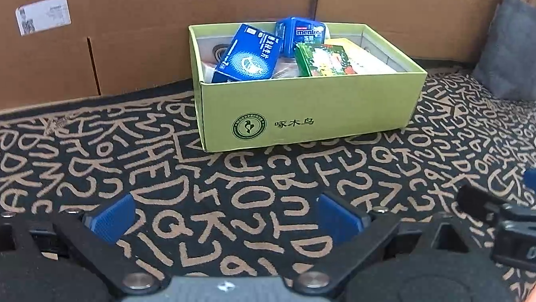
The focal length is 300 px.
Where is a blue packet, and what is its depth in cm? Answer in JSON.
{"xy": [248, 59], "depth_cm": 31.3}
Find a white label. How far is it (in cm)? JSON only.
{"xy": [44, 15], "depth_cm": 32.5}
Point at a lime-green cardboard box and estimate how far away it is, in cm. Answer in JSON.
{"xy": [310, 107], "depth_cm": 30.2}
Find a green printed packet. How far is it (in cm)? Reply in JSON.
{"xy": [324, 59], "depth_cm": 31.4}
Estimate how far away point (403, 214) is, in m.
0.244
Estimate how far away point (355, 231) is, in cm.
8.8
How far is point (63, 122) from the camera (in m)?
0.354
